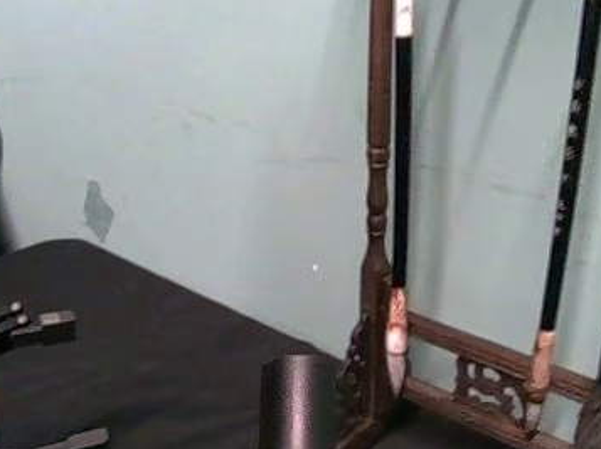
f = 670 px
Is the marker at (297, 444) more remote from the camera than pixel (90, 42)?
no

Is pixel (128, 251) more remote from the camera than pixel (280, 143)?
yes

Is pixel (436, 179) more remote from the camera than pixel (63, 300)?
no

